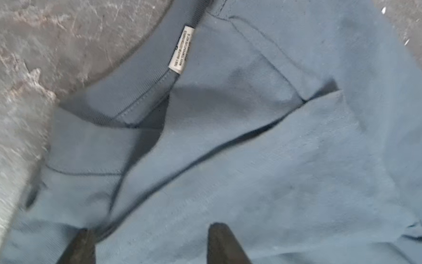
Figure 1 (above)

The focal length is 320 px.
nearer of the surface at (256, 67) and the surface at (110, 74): the surface at (110, 74)
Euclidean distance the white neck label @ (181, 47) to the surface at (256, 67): 53 millimetres
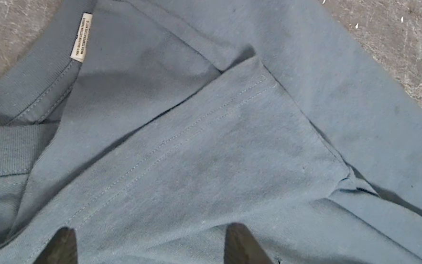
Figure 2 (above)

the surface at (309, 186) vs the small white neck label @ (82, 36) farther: the surface at (309, 186)
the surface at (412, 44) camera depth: 322 millimetres
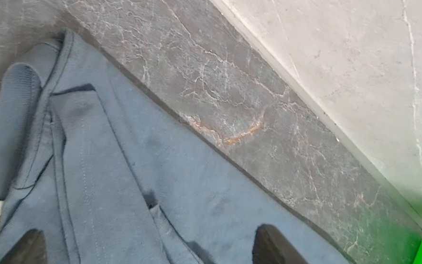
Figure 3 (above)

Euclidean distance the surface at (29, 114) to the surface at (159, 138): 114 millimetres
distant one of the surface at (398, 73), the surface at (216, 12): the surface at (398, 73)
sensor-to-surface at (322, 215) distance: 492 millimetres
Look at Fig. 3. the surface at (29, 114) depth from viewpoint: 203 millimetres
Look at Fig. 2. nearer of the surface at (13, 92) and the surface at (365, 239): the surface at (13, 92)
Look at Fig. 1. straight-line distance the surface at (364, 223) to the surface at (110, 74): 214 millimetres
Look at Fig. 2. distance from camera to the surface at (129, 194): 198 millimetres
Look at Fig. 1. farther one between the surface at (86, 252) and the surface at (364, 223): the surface at (364, 223)
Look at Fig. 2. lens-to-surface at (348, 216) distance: 292 millimetres
